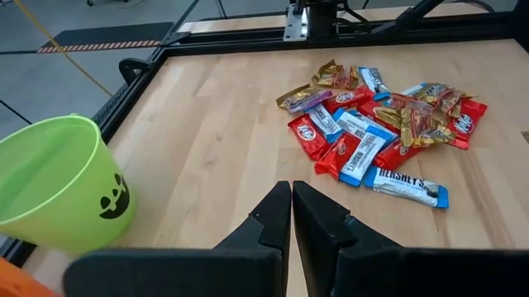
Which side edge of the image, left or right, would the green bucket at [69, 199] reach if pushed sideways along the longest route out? right
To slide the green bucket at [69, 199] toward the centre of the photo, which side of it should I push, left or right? left
